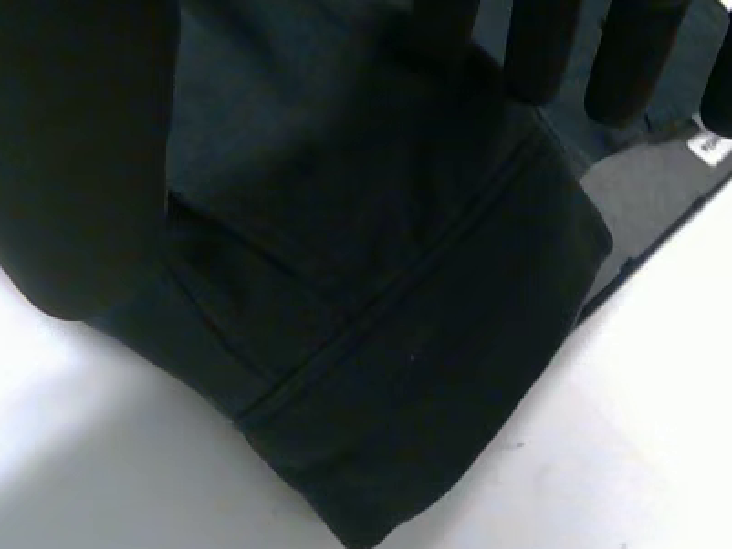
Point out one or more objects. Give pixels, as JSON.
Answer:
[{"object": "flat hem", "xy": [391, 298]}]

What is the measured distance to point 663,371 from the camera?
23.8 cm

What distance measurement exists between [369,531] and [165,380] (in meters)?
0.059

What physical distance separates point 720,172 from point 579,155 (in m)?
0.091

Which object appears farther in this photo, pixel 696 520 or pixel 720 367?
pixel 720 367

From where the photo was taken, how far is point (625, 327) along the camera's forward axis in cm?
24.4

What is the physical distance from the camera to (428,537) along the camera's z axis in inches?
6.80

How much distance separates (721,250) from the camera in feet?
0.969

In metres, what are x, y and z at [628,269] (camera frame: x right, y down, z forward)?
(0.099, -0.002, 0.264)

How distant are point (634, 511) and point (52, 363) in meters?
0.157

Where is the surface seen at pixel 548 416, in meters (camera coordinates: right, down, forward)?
(0.054, 0.042, 0.208)

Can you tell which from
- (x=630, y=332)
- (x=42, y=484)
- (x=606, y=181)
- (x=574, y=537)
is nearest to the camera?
(x=42, y=484)

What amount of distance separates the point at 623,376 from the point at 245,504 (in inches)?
5.13

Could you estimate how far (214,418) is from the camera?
171mm

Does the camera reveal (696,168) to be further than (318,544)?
Yes

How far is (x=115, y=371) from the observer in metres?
0.170

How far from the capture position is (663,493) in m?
0.207

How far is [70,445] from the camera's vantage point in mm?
157
